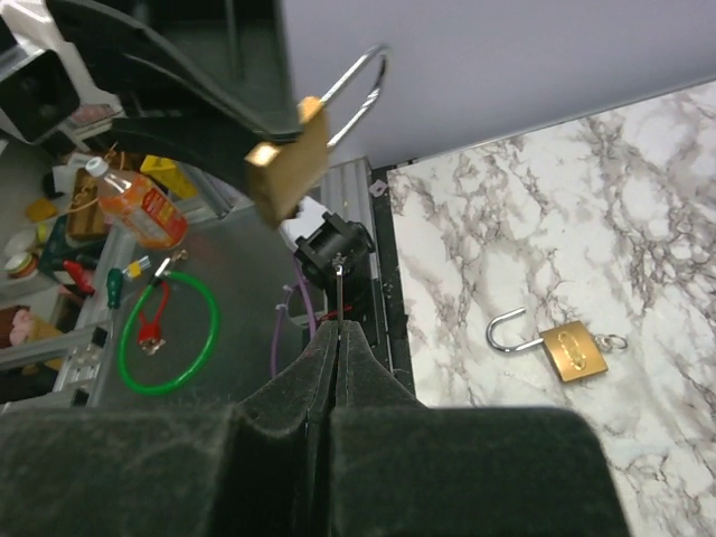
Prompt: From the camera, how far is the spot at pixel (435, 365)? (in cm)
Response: 56.4 centimeters

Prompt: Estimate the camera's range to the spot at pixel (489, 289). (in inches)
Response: 23.7 inches

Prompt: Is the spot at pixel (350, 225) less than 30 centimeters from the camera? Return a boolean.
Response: false

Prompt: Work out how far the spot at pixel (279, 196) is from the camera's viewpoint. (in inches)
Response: 8.0 inches

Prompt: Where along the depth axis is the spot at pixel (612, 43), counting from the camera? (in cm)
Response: 68.2 centimeters

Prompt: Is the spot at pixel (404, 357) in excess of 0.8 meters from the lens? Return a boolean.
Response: false

